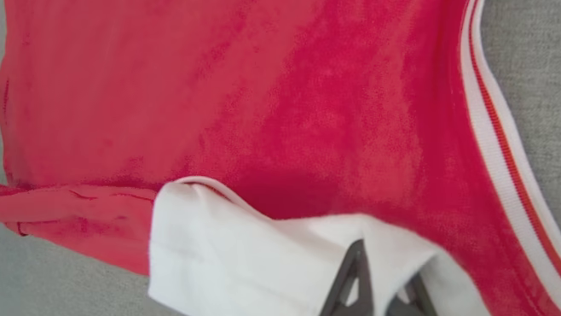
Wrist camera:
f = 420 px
How far back from the lens is the surface at (31, 17)?
a. 0.39 m
b. 0.57 m
a
Estimate how far from the lens the surface at (442, 187) is.
a. 0.31 m
b. 0.17 m
c. 1.11 m
d. 0.59 m
b
camera distance: the surface at (80, 158) less than the surface at (489, 20)?
a. Yes
b. No
b
So is the surface at (119, 217) further from the camera than 0.7 m, would you say?
a. No
b. Yes
a
How far away from the viewer does the surface at (459, 189) sit?
a. 0.36 m
b. 0.16 m
b
